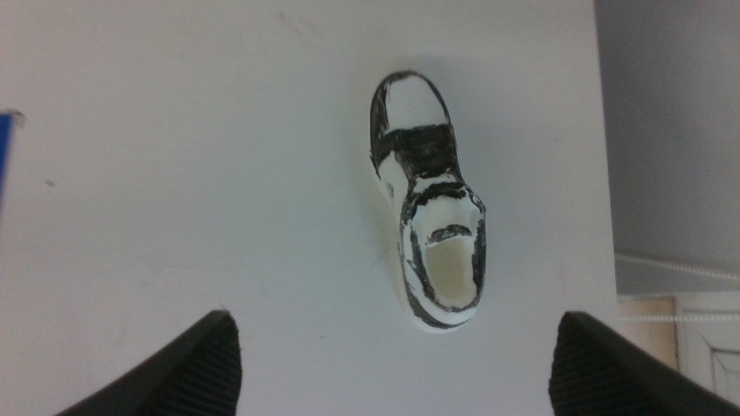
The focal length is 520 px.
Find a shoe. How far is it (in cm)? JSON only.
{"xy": [428, 201], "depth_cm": 27.8}
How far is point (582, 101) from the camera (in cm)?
36.9
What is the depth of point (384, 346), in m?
0.33
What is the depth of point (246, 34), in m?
0.36
